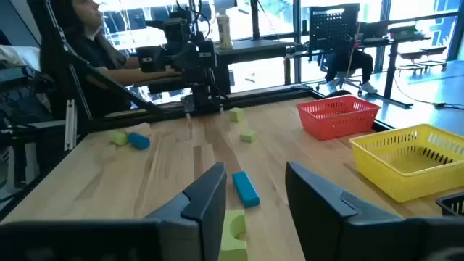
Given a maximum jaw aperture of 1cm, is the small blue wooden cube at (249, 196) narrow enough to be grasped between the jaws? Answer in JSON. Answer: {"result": false}
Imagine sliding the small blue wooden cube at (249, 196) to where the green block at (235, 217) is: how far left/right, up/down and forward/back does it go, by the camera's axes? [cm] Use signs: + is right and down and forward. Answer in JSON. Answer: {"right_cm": -2.0, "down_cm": 1.3, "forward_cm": -5.4}
